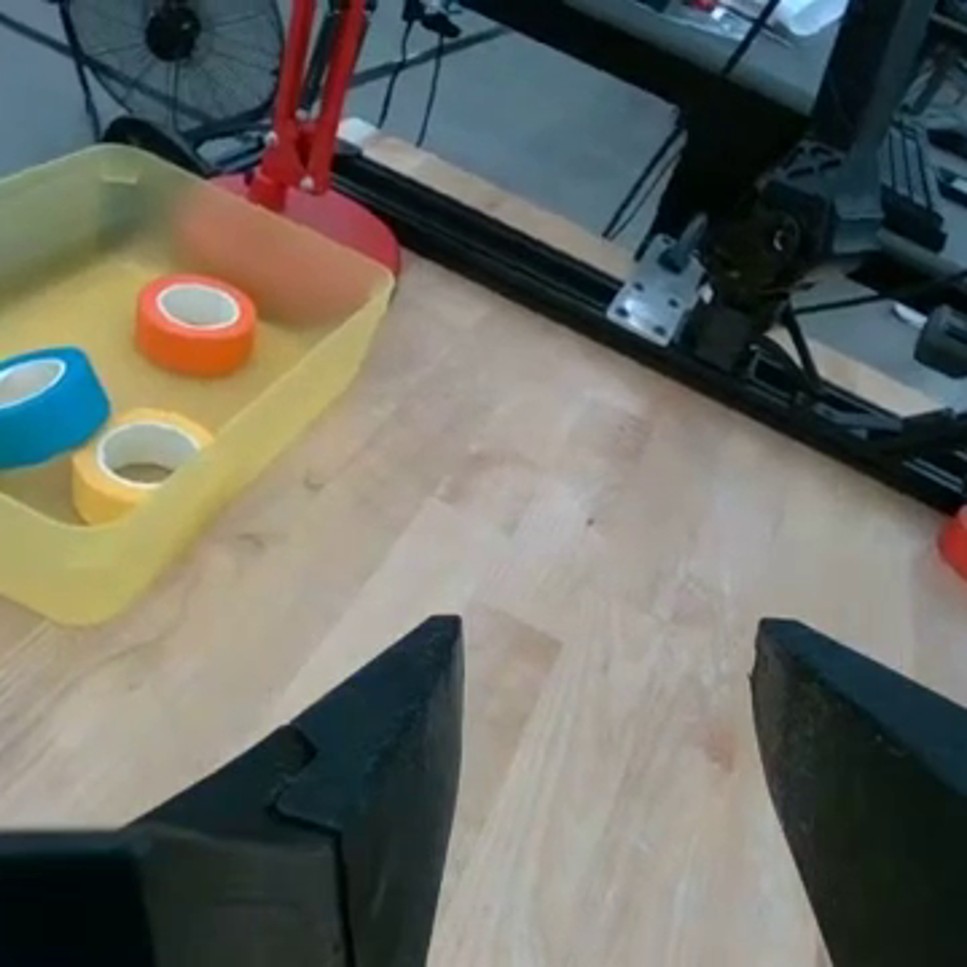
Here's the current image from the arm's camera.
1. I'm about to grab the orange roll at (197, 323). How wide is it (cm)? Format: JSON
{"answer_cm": 6.0}
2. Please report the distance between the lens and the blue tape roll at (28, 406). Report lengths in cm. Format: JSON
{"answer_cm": 35.4}
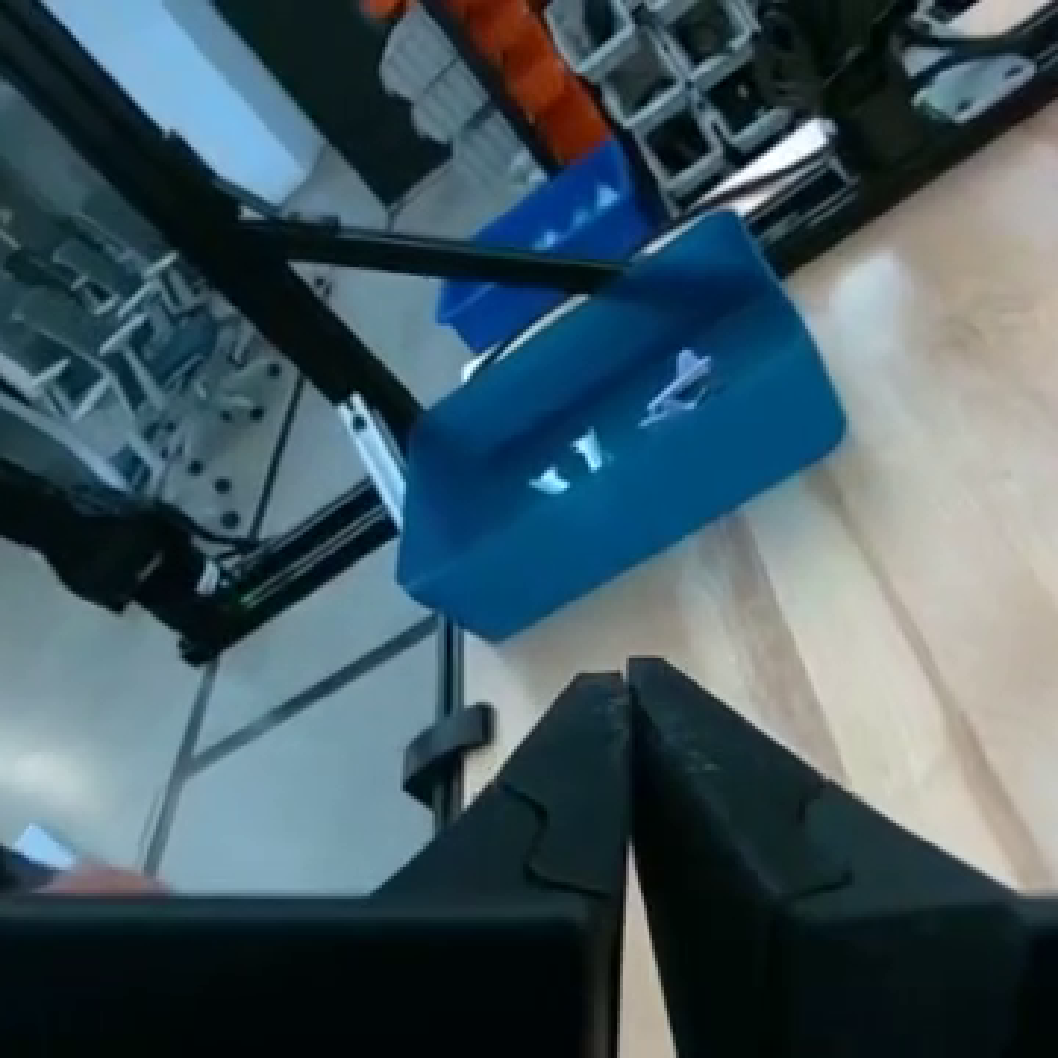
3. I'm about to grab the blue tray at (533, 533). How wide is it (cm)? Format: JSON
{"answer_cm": 26.9}
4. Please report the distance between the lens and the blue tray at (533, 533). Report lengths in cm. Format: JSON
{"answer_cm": 49.7}
